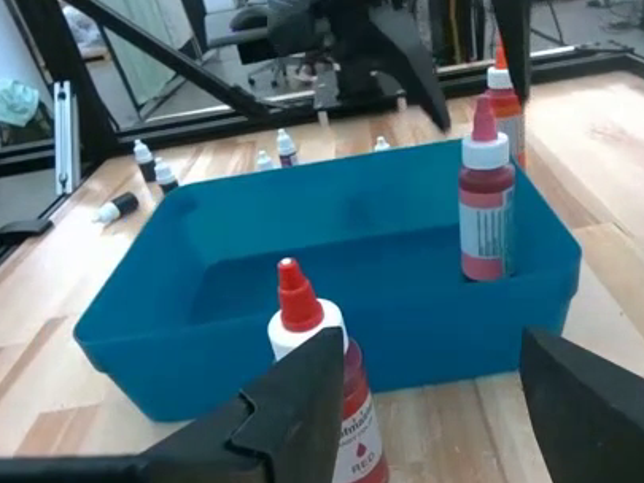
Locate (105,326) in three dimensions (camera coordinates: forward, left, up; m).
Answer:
(0.286, 0.113, -0.045)

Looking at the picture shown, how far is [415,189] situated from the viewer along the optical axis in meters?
0.40

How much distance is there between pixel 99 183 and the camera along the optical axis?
0.68 m

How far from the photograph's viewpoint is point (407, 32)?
0.931ft

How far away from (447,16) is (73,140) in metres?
1.31

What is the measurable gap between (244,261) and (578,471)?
0.37 meters

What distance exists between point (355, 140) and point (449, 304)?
429 millimetres

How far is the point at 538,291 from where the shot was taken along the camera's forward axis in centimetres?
23.4

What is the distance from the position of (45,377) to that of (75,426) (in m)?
0.06

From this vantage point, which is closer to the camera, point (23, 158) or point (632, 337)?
point (632, 337)

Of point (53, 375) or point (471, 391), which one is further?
point (53, 375)

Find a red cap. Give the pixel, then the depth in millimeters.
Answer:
(298, 299), 170 millimeters

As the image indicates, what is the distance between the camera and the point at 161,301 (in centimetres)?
35.1

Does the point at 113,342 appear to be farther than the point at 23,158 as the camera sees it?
No

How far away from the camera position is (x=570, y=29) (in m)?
3.25

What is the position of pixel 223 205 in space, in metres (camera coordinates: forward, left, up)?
(0.418, 0.076, 0.028)

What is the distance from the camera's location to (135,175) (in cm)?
67.9

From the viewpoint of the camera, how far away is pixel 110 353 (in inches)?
10.35
